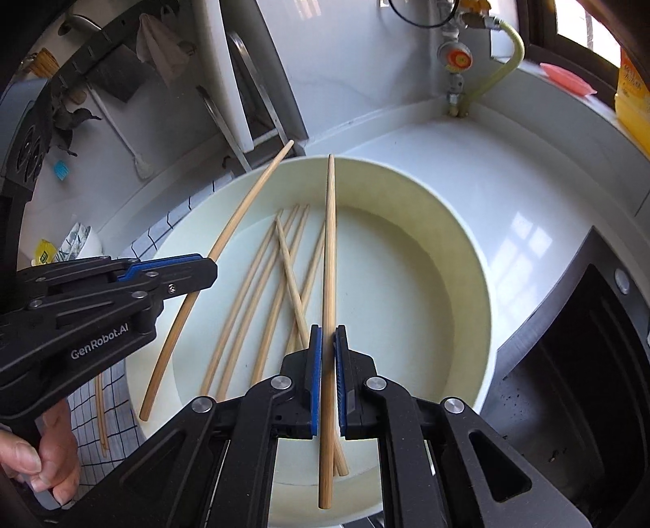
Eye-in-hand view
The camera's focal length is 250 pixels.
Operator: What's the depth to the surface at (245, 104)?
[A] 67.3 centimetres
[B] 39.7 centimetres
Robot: [B] 39.7 centimetres
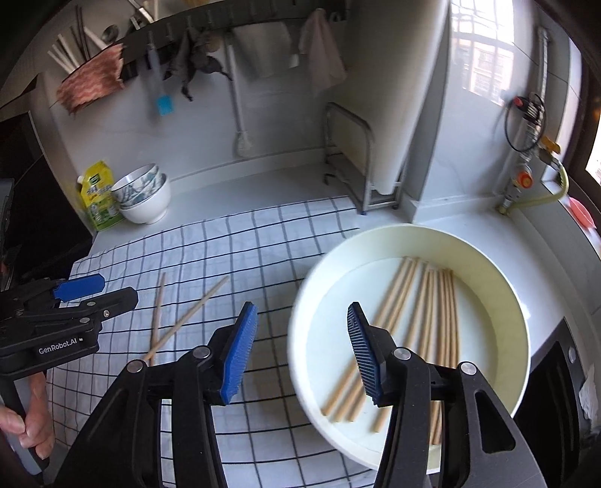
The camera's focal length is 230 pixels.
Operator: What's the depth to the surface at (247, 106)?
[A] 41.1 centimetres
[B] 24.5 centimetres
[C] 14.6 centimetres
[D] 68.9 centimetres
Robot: [A] 41.1 centimetres
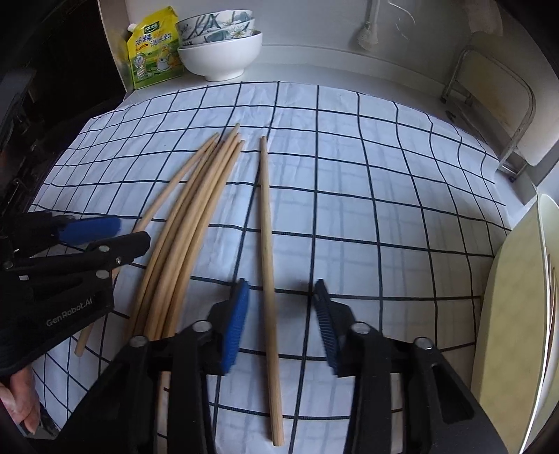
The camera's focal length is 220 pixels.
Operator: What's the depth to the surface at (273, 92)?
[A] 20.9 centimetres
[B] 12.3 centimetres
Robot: [A] 20.9 centimetres
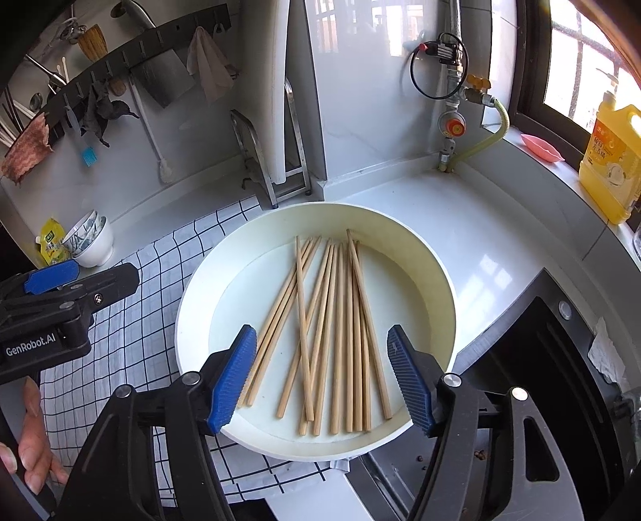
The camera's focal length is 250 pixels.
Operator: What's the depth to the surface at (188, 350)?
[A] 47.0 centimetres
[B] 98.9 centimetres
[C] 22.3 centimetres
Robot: [C] 22.3 centimetres
